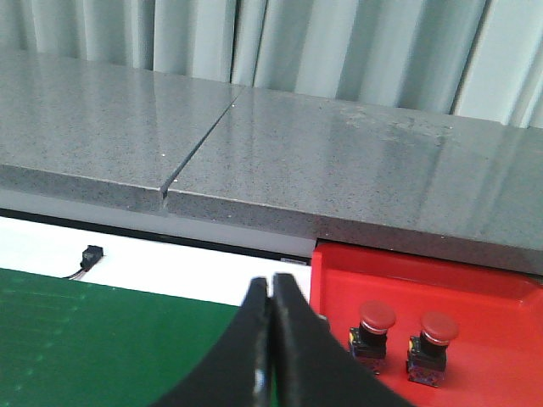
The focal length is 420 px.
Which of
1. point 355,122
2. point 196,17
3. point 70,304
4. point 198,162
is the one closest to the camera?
point 70,304

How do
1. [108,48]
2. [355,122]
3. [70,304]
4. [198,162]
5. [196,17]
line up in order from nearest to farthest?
[70,304], [198,162], [355,122], [196,17], [108,48]

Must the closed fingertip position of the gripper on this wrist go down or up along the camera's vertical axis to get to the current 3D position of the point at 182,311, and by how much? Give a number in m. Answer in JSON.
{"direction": "down", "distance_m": 0.084}

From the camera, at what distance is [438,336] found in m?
0.42

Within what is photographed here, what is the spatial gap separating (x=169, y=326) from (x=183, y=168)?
0.31 metres

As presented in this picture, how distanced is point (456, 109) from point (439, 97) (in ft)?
0.19

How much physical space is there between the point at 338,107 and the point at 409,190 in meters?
0.47

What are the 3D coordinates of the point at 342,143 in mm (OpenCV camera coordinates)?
(147, -100, 838)

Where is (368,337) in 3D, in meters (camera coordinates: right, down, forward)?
(0.104, 0.150, 0.437)

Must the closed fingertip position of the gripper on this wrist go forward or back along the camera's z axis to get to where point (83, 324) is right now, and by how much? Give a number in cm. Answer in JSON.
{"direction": "forward", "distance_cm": 27.0}

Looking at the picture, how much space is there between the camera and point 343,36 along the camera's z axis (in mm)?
1074

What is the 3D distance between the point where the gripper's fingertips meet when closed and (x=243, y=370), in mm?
47

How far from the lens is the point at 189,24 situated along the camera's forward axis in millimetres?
1117

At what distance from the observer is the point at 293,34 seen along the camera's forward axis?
1.10m

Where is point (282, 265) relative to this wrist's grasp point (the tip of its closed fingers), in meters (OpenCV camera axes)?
(0.018, 0.074, 0.498)

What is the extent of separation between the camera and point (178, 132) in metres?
0.78

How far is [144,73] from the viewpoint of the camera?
113.6 cm

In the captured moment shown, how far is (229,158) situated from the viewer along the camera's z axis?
701 millimetres

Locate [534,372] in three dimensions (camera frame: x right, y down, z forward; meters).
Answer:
(0.306, 0.206, 0.484)

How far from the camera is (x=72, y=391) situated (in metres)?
0.33

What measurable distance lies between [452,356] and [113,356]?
1.228ft

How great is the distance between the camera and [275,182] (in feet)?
2.10

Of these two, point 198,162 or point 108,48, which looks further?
point 108,48

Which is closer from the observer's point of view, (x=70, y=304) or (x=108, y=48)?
(x=70, y=304)

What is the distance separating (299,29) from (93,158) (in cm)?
68.9

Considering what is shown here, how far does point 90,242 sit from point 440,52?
970 millimetres
